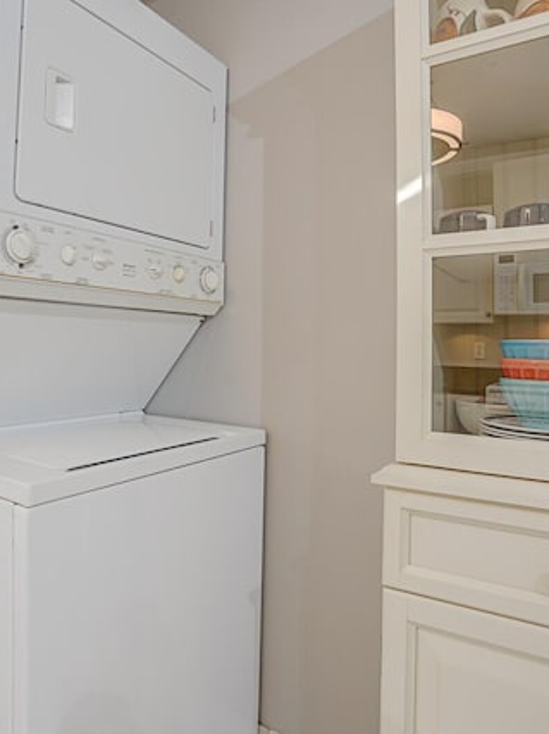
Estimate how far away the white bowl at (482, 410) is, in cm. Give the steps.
Opposite edges: (455, 413), (509, 413)
Physical size ≈ 10.1 cm
Size in pixels = 509 - 455 = 54 px
Focal length ≈ 580 px
Depth = focal length × physical size / size in pixels = 580 × 10.1 / 54 = 108.5 cm
